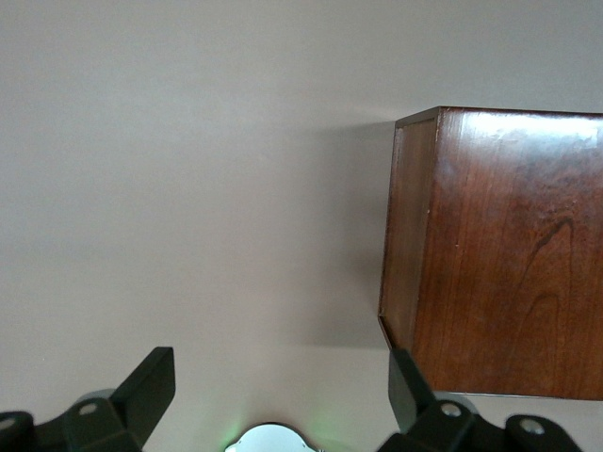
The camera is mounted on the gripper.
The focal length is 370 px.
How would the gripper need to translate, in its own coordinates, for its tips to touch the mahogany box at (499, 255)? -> 9.2 inches to the right; 0.4 inches up; 10.0 inches forward
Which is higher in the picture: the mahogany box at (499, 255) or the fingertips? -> the mahogany box at (499, 255)
